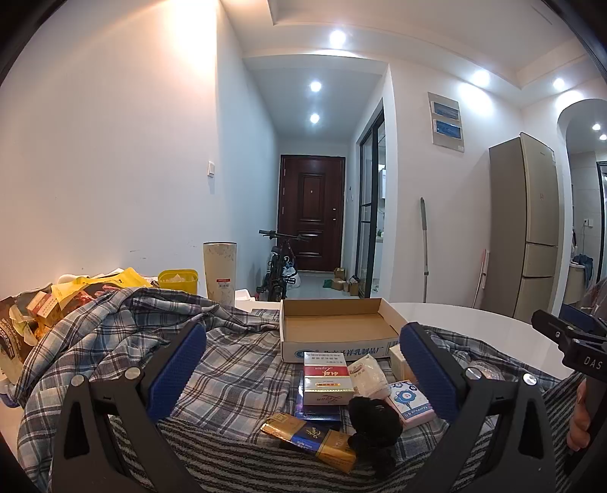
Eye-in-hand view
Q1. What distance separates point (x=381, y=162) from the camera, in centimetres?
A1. 242.7 cm

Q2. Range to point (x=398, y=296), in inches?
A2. 63.1 in

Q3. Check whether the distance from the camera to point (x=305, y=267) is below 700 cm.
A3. yes

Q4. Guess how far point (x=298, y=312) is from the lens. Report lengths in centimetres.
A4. 50.1 cm

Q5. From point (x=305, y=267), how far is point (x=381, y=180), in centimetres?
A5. 229.1 cm

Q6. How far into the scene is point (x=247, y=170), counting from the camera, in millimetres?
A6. 2102 mm

